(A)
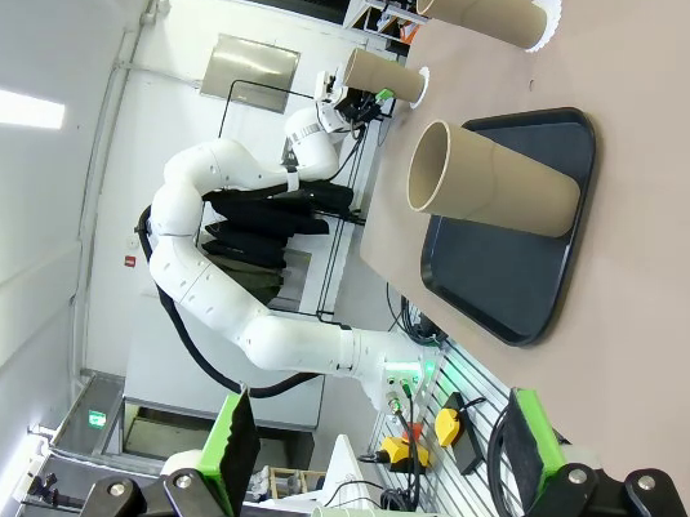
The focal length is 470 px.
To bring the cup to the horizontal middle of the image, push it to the left.
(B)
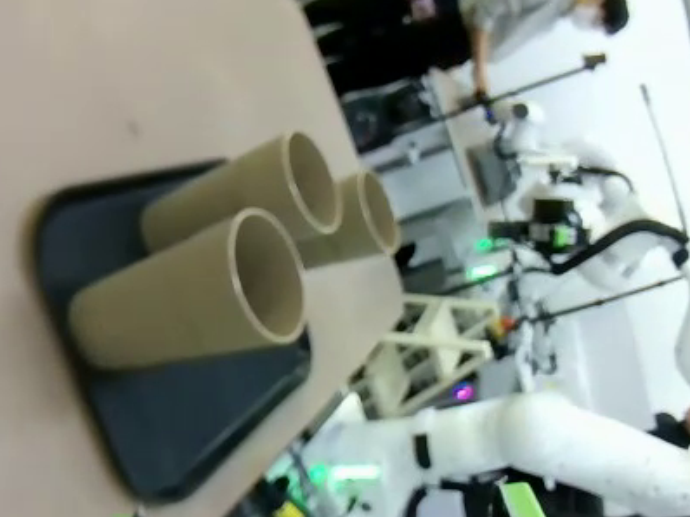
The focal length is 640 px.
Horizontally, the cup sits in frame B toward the left.
